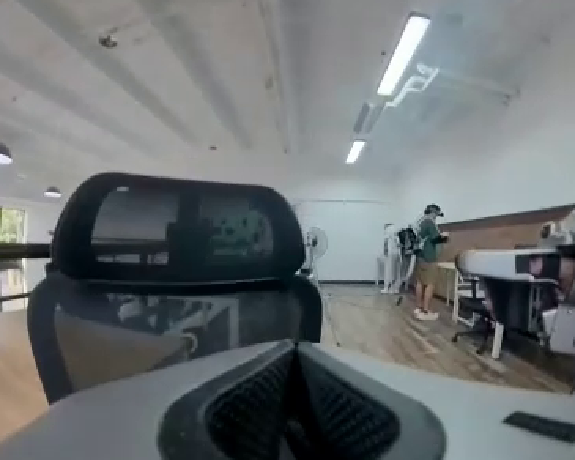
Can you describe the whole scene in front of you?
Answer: I'm looking across a large white room with a wood-look floor and bright strip lights on the ceiling. A dark mesh office chair with a headrest is close by on the left, and part of my gripper shows at the bottom. Further back on the right, a person in a cap, green top and tan shorts stands near some tables, and there's a fan by the back of the room.
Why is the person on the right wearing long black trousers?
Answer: They're actually wearing tan shorts, not long black trousers.
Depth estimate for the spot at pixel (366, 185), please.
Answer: 5.99 metres.
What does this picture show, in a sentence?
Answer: It shows a bright, white-walled workspace with a mesh office chair up close and a person standing by some tables in the background.
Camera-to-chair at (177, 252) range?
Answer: 0.34 metres.
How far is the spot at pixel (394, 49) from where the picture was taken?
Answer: 1.85 metres.
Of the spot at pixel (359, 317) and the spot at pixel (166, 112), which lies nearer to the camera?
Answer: The spot at pixel (359, 317).
